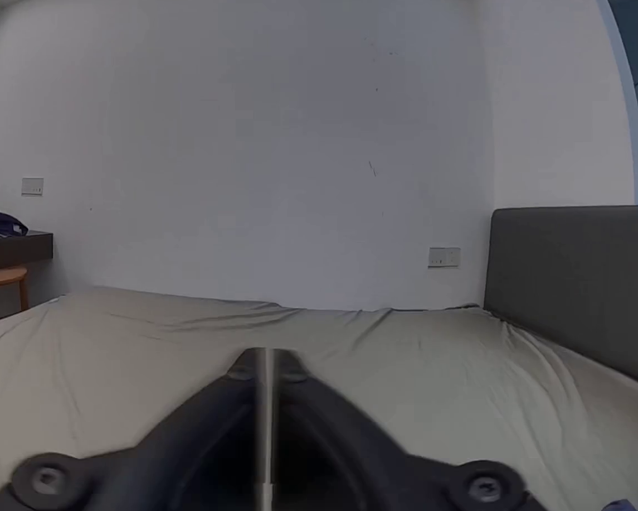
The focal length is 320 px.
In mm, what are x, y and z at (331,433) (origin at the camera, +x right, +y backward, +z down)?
(4, -69, 42)

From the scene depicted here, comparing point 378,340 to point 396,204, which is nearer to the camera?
point 378,340

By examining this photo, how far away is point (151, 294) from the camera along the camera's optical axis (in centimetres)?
133.9

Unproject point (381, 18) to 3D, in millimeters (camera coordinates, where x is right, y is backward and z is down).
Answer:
(374, -1321, -1198)

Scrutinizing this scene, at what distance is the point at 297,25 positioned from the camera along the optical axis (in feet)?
4.203

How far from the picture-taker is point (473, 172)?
57.89 inches

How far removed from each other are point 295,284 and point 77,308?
37.12 inches

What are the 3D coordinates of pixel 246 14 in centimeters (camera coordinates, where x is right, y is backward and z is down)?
(-32.9, -124.1, -119.8)

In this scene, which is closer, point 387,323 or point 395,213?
point 387,323

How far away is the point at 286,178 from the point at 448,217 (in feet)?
2.658

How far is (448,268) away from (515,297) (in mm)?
373

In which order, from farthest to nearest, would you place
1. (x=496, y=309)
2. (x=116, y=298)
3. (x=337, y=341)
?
(x=496, y=309), (x=116, y=298), (x=337, y=341)

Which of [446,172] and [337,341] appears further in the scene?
[446,172]

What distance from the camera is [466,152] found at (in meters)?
1.454

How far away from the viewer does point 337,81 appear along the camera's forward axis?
1.344 metres

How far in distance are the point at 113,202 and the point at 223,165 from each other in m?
0.587

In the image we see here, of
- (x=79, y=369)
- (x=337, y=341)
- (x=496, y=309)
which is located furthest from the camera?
(x=496, y=309)

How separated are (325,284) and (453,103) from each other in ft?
3.645

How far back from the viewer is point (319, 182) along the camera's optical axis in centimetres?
139.5

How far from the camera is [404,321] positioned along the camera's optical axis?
134.6 cm

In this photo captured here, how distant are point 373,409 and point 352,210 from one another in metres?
0.928

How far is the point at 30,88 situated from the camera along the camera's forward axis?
1.125 m

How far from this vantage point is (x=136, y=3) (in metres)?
1.144
